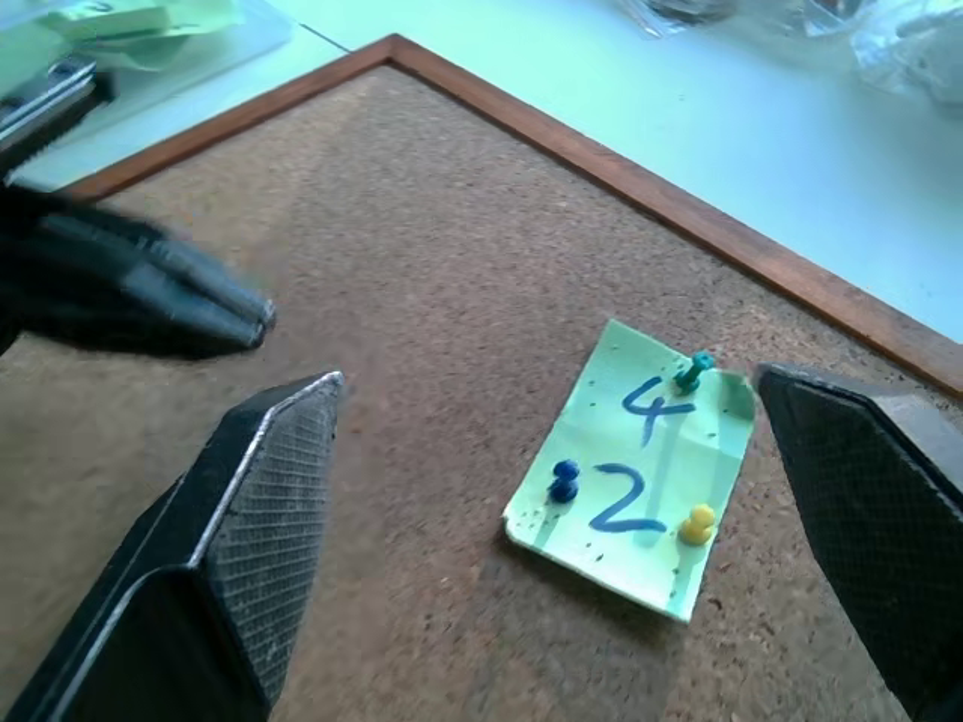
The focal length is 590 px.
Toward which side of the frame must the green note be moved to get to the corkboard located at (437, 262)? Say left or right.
Left.

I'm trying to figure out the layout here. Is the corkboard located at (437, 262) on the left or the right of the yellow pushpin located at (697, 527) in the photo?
Left.

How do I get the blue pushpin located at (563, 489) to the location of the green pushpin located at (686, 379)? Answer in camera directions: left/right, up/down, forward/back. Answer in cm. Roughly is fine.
4 centimetres right, 3 centimetres up and 2 centimetres forward.

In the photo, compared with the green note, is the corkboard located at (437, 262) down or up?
Up.

